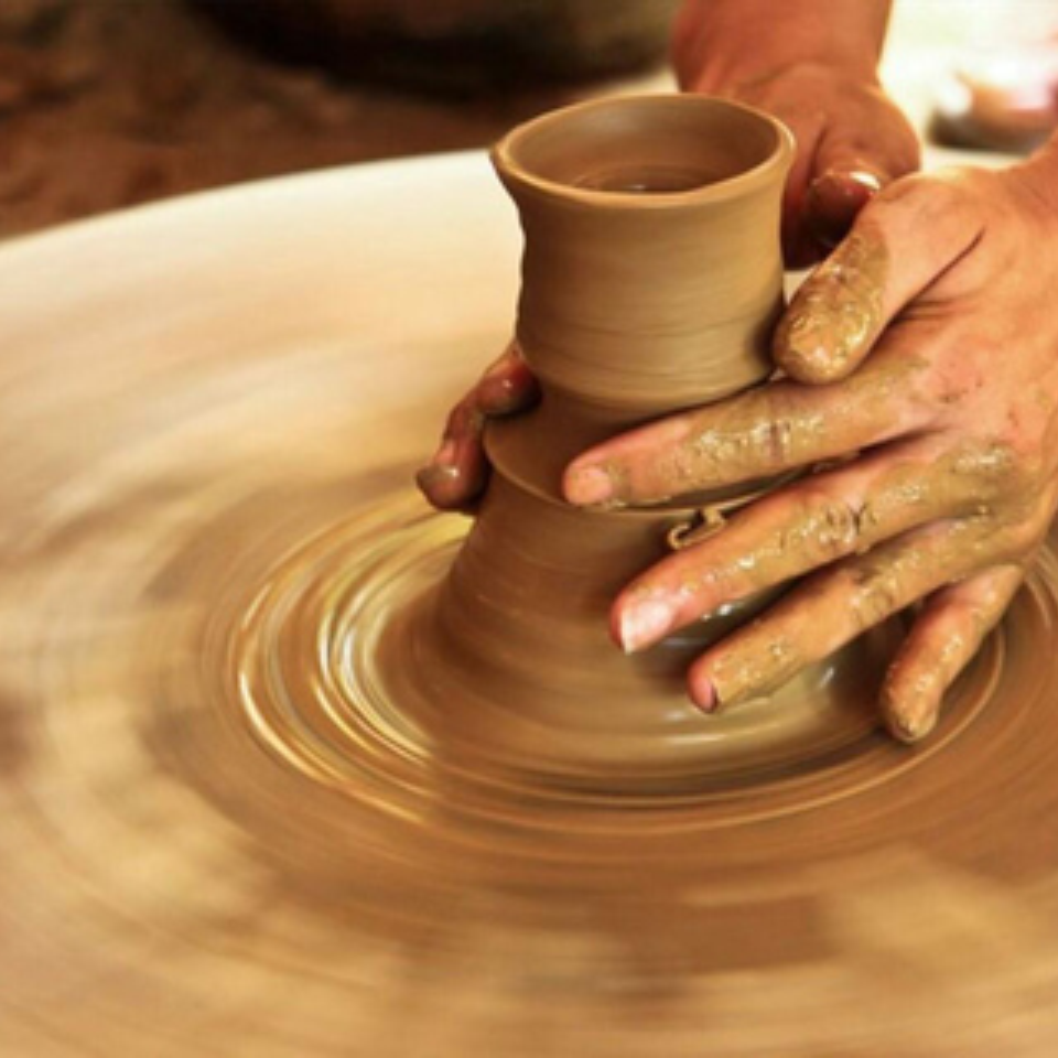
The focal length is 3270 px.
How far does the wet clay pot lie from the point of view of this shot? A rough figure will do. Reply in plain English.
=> It's about 35 inches away.
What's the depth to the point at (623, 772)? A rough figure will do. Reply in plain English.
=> 36 inches or so.
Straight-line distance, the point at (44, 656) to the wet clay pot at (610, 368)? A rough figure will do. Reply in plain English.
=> I'd say 8 inches.
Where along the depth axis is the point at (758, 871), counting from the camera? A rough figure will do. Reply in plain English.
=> The camera is 34 inches from the point at (758, 871).
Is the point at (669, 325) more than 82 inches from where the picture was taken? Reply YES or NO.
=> NO
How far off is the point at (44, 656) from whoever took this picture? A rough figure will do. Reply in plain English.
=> Approximately 38 inches.
